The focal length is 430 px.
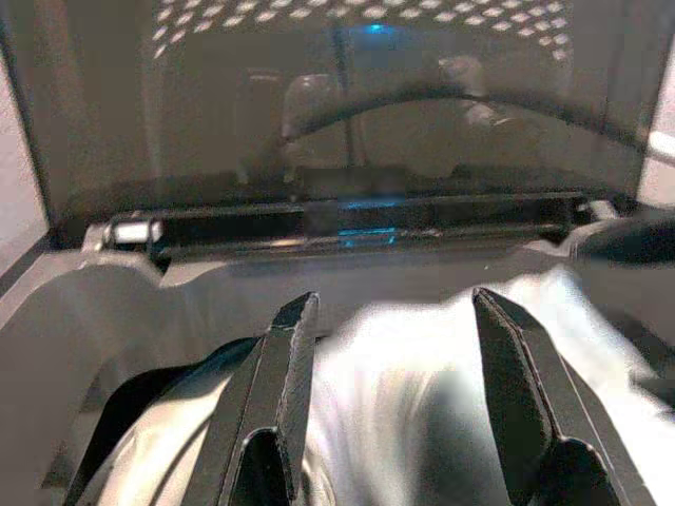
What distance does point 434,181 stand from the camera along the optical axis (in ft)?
1.097

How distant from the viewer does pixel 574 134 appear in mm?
336

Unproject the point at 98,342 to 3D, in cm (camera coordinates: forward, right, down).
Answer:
(26.2, -15.0, 5.5)

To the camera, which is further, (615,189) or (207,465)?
(615,189)

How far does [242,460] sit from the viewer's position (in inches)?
2.57

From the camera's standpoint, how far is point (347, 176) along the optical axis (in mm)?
319

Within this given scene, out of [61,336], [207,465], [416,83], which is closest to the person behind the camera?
[207,465]

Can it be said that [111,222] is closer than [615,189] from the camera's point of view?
Yes

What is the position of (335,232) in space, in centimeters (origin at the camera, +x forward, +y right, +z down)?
(31.4, -0.5, -1.4)

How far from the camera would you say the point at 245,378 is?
79 mm

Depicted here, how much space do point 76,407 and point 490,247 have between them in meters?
0.293

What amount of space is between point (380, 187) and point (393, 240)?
4.4 cm

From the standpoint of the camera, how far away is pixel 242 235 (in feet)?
1.001

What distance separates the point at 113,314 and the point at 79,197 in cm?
8.1

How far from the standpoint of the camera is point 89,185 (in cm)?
27.6

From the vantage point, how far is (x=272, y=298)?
30.7 centimetres

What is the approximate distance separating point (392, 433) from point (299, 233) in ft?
0.632

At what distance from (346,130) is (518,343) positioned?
246 millimetres

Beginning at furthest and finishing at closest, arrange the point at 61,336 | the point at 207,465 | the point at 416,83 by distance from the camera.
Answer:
the point at 416,83 → the point at 61,336 → the point at 207,465

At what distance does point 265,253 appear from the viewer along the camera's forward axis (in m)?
0.300

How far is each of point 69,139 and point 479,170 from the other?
286mm

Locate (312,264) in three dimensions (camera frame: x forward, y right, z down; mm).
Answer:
(298, -21, 8)
